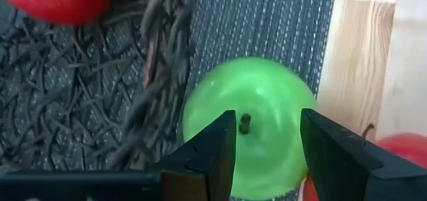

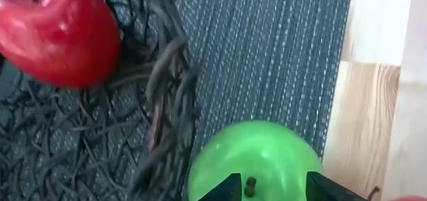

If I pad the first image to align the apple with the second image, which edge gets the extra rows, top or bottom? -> top
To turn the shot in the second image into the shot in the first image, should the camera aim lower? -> yes
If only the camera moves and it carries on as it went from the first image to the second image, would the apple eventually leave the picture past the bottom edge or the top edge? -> the bottom edge
